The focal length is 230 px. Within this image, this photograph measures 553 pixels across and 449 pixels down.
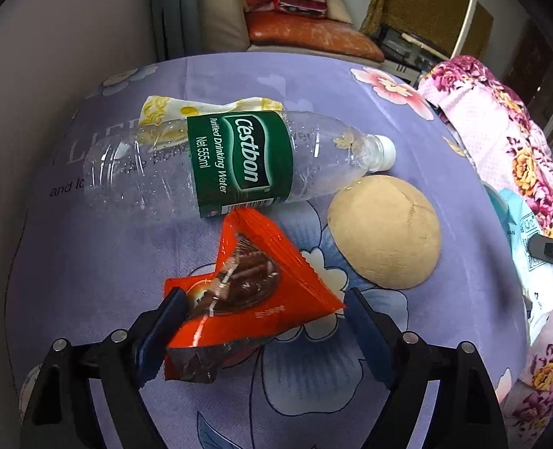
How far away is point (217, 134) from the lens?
0.111 metres

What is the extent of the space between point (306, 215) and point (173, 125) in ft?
0.368

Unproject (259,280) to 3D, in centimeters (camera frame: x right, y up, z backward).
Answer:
(-0.7, -2.3, -9.0)

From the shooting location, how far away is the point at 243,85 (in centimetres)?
24.7

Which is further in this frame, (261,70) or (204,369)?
(261,70)

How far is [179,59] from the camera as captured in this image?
28.2cm

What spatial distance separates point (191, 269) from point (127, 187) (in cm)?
6.7

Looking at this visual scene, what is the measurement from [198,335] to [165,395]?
77mm

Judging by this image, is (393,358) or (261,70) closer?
(393,358)

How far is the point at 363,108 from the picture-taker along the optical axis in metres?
0.259

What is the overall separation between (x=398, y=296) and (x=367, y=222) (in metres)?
0.063

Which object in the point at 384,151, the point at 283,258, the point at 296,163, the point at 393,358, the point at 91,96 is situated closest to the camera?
the point at 393,358

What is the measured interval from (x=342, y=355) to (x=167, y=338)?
107 millimetres

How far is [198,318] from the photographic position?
0.080 meters

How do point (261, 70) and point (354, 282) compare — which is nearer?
point (354, 282)

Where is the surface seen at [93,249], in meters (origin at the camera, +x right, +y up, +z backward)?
(-0.141, -0.018, -0.134)

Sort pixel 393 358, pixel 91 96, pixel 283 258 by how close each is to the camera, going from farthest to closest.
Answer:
pixel 91 96, pixel 283 258, pixel 393 358

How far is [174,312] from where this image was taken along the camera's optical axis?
3.37 inches

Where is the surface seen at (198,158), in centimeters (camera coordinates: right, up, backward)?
(-3.9, 3.3, -10.7)

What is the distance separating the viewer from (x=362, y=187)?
161 mm

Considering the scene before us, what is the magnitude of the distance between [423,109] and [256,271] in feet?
1.275

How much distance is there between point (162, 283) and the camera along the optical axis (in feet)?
0.436

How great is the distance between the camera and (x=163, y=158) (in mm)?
101
